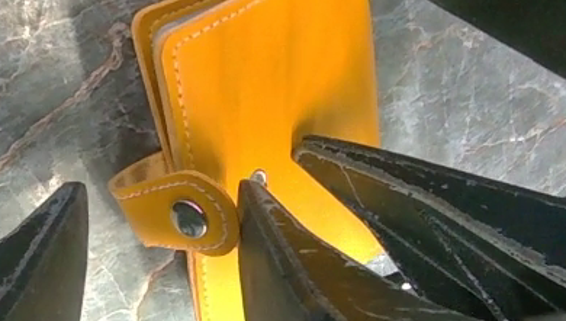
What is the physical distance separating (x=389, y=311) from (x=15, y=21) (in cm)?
10.2

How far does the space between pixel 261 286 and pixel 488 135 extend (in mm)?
185

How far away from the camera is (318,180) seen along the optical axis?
0.17 metres

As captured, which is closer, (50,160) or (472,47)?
(50,160)

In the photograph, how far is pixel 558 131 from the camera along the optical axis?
0.30 metres

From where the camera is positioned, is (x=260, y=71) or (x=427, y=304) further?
(x=260, y=71)

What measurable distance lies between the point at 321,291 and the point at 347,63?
103 millimetres

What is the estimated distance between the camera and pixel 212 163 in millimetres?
151

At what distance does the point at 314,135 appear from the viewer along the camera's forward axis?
175 millimetres

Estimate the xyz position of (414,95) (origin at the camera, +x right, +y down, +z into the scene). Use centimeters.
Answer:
(4.5, -2.3, 23.1)

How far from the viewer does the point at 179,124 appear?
0.14 metres

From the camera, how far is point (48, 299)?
0.09 m

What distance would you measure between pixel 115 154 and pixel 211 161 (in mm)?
29

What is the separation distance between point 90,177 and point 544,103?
206 mm

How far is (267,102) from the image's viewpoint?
6.31 inches

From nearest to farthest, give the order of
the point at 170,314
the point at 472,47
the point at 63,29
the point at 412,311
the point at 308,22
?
the point at 412,311 → the point at 63,29 → the point at 308,22 → the point at 170,314 → the point at 472,47

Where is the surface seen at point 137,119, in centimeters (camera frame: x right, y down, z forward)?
(-3.9, -1.1, 16.2)

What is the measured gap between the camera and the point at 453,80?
0.24 metres

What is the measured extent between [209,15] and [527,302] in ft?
0.29

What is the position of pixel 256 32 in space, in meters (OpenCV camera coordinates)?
(-0.007, -0.031, 0.150)

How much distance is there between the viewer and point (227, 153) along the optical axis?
0.507ft

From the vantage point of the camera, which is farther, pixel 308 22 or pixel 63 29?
pixel 308 22

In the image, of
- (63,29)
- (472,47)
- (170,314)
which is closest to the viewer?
(63,29)
